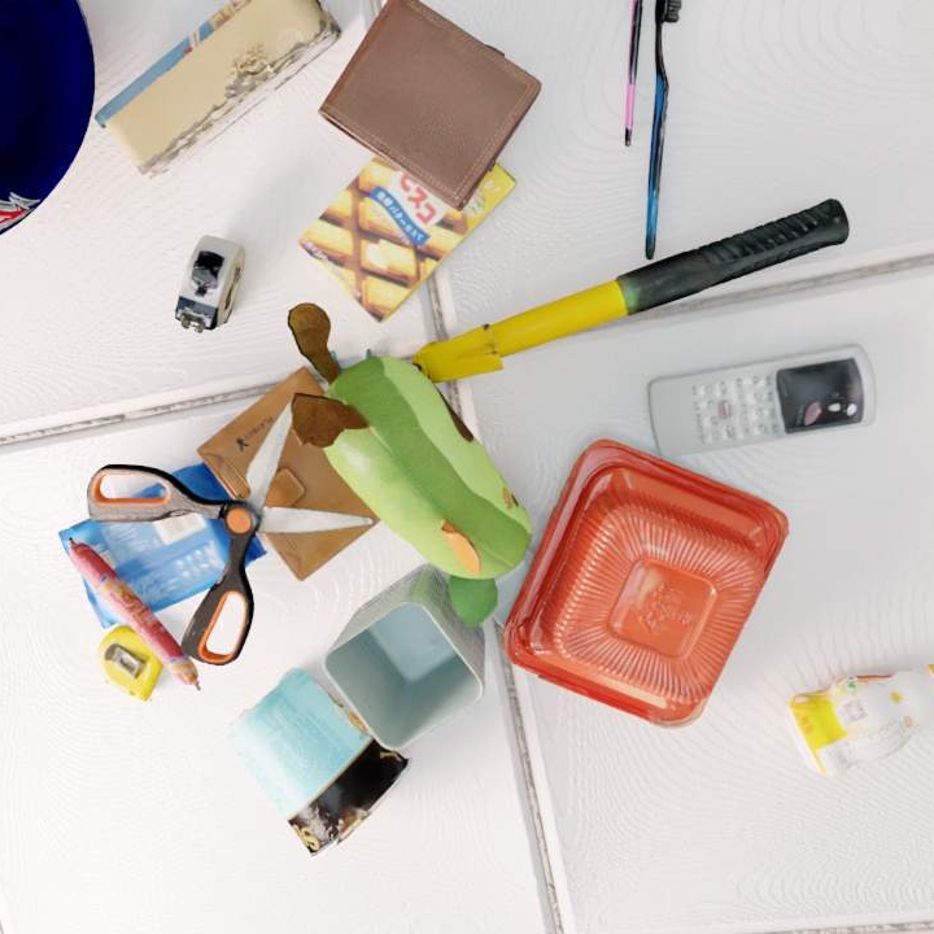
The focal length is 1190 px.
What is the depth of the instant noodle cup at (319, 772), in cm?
93.1
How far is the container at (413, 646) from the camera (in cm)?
88.5
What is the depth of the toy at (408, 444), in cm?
80.5
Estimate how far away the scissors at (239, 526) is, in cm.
87.5
